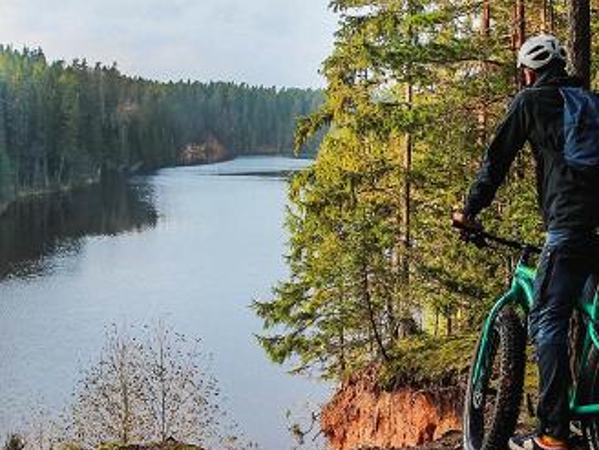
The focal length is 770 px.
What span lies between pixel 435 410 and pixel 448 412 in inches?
10.4

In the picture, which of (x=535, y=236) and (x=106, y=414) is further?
(x=106, y=414)

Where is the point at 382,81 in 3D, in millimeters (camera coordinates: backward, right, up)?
(-17003, 1853, 3190)

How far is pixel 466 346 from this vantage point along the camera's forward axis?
10919mm

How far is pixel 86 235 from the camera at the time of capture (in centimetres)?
5902

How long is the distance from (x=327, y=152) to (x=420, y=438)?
362 inches

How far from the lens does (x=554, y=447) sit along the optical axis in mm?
3619

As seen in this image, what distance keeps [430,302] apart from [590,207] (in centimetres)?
1202

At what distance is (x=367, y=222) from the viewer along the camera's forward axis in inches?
594

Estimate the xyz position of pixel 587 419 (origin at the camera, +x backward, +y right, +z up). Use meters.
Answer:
(-3.53, 1.32, -0.89)

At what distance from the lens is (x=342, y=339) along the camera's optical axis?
18.2 m

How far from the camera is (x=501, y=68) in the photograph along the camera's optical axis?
42.7ft

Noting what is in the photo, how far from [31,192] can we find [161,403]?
2525 inches

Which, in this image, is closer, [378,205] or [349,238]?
[349,238]

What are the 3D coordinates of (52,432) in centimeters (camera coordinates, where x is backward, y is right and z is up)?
(-2127, -654, -548)

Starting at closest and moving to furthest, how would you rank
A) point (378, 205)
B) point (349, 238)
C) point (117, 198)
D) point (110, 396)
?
point (349, 238) → point (378, 205) → point (110, 396) → point (117, 198)

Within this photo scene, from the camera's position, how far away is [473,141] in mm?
13615

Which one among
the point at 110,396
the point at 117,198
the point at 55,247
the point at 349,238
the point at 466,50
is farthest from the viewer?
the point at 117,198

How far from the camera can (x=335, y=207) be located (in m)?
18.4

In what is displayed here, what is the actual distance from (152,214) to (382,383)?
57018 mm

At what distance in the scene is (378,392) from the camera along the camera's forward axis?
12.1 meters

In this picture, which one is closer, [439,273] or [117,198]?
[439,273]

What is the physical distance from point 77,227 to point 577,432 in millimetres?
62223
